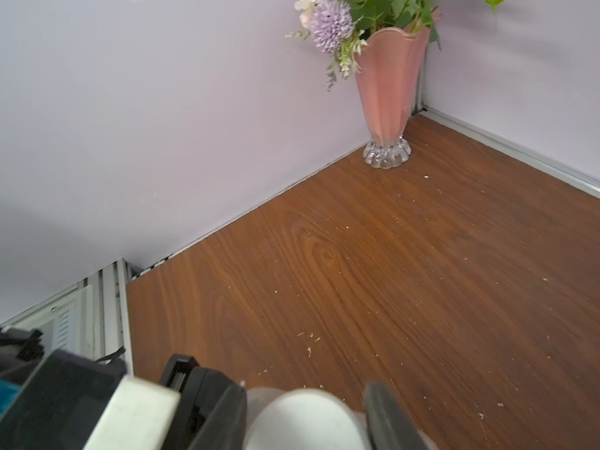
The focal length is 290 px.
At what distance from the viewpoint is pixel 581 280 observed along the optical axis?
37.4 cm

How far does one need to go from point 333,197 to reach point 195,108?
0.916ft

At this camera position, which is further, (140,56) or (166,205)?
(166,205)

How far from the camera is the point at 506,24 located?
0.478 metres

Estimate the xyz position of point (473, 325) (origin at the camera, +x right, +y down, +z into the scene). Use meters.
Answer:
(0.213, 0.116, 0.362)

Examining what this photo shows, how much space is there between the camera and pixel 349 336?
0.381 metres

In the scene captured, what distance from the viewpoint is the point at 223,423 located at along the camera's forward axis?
71mm

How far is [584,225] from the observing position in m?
0.424

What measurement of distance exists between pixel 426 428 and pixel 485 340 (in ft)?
0.399

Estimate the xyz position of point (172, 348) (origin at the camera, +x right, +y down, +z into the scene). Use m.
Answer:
(-0.188, 0.170, 0.422)

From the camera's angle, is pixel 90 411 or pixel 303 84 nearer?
pixel 90 411

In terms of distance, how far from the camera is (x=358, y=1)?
40.0cm

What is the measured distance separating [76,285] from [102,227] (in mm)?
132

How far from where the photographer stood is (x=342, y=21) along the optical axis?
40.1 centimetres

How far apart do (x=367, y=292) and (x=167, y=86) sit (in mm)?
410

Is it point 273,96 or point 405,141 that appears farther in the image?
point 405,141

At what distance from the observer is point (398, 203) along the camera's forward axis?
0.517 metres

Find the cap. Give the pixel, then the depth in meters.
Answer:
(303,449), 0.079 meters
